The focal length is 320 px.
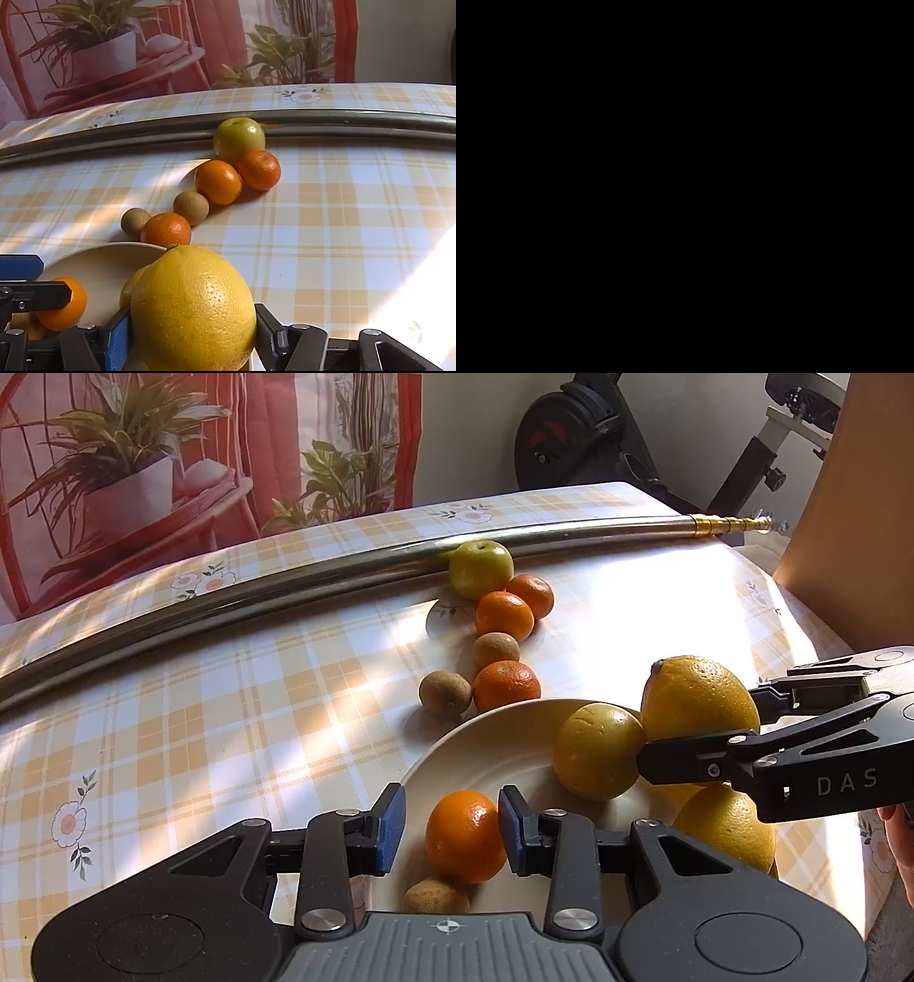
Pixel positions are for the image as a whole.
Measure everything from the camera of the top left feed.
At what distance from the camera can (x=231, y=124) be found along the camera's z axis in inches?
11.60

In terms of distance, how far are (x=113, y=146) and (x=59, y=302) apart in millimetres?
224

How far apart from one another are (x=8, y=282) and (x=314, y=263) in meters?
0.20

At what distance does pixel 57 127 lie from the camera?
1.578ft

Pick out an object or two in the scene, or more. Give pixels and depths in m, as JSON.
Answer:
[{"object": "large yellow citrus", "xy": [194, 314], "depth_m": 0.105}]

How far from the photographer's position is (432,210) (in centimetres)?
23.5

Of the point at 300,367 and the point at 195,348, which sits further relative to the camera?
the point at 195,348

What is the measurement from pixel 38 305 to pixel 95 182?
19.1 cm

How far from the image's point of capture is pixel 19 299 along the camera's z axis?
0.488ft

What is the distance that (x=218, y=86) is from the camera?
815mm

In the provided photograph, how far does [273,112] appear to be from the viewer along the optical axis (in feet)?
1.06

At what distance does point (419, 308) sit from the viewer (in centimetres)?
17.8

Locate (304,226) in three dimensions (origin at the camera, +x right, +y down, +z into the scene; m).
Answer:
(0.059, 0.030, 0.245)

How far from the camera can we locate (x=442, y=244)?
209mm

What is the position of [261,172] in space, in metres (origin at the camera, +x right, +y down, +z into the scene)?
(0.027, -0.011, 0.265)

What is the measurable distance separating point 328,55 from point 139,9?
21.21 inches

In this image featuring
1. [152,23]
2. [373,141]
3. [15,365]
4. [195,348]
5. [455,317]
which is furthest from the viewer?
[152,23]

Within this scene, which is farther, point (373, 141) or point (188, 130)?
point (188, 130)
